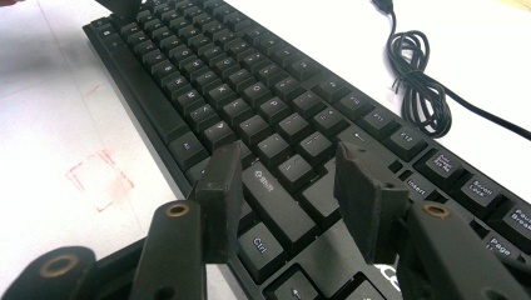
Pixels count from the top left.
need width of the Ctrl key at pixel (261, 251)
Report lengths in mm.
17 mm
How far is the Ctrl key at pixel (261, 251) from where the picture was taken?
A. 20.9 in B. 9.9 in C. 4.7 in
C.
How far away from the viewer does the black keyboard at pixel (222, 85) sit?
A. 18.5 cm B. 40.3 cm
A.
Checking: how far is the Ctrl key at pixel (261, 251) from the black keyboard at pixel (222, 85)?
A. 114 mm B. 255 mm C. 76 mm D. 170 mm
A.
